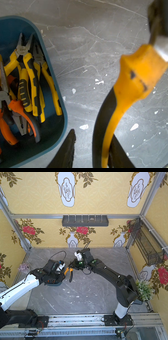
> Which horizontal and vertical shift centers the end effector on the teal storage box at 48,138 in metres? Reply in plain English.
The offset is 0.084 m to the left and 0.099 m down.
> how far is the teal storage box at 48,138 in front of gripper along the direction its pointing
Measure in metres. Reply in plain English.
Still 0.061 m.
